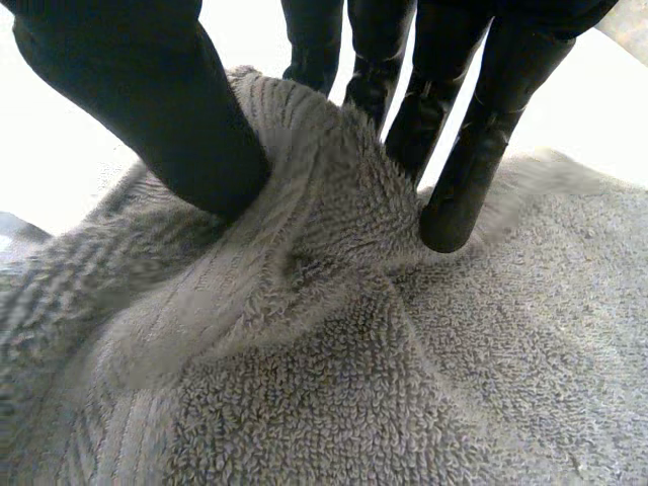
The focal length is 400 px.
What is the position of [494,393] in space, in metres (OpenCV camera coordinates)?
(0.058, 0.051, 0.133)

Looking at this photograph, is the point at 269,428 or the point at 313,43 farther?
the point at 313,43

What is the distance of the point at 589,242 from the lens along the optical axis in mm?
210

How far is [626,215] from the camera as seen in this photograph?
0.784ft

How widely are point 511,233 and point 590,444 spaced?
9.7 centimetres

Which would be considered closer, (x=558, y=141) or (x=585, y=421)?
(x=585, y=421)

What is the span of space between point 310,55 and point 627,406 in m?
0.174

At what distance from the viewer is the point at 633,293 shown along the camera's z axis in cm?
19.0

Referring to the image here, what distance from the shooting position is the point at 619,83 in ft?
1.597

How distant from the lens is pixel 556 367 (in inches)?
5.77

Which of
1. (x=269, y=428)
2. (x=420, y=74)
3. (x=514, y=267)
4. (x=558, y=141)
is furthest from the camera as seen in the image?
(x=558, y=141)

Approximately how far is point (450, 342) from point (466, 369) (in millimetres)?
10

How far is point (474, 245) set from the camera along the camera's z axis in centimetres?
18.1

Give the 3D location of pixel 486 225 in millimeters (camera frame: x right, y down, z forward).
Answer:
(80, -7, 193)

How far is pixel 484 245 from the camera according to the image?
18.3 cm

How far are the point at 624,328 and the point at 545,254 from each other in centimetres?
4.4

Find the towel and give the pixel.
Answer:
[305, 263]

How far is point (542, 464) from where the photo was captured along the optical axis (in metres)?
0.120
